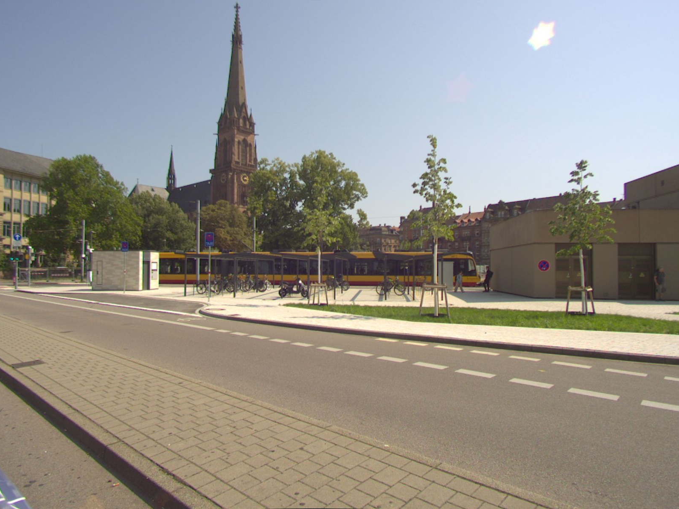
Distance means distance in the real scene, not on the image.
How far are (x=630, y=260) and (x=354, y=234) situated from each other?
161ft

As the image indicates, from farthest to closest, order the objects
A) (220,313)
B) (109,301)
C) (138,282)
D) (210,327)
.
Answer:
(138,282) → (109,301) → (220,313) → (210,327)

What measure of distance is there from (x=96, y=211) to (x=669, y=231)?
73952 mm

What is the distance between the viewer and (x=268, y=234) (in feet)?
233

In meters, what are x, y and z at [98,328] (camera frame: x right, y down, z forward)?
(-6.39, 1.89, 10.90)

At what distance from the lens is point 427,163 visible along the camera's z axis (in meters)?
14.4

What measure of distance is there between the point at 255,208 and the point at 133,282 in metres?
38.7

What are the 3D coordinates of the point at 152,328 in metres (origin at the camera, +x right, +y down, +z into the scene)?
(-5.01, 1.91, 11.07)

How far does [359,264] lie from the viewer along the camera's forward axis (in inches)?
1558

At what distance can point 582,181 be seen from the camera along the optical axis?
52.3 feet

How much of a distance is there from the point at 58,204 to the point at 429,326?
274 ft

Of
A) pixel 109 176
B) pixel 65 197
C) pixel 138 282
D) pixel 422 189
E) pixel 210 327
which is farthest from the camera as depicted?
pixel 109 176

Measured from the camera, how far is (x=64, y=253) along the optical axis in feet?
247

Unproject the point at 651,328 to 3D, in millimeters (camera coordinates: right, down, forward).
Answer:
(7995, 1860, 11330)

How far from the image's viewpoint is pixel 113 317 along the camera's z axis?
14.4m

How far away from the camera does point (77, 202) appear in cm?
6700

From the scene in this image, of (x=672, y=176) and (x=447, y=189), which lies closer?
(x=447, y=189)

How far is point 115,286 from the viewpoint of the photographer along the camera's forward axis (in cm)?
2956

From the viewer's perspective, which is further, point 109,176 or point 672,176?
point 109,176

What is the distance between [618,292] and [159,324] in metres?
21.9

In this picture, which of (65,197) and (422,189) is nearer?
(422,189)

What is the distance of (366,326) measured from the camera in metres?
11.3

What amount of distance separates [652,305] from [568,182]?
7.93 metres
